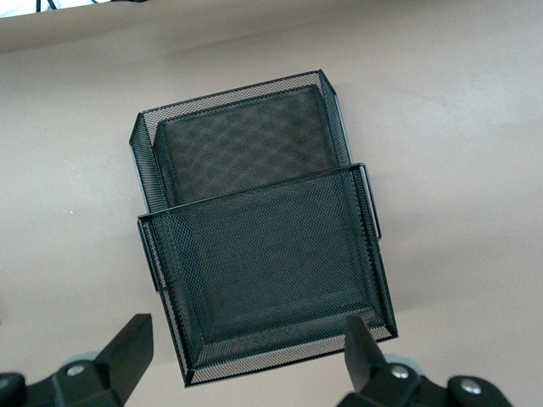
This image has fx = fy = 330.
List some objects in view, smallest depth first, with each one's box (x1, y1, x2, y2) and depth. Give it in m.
1. black mesh basket: [138, 164, 397, 386], 0.490 m
2. black mesh basket: [130, 70, 351, 212], 0.499 m

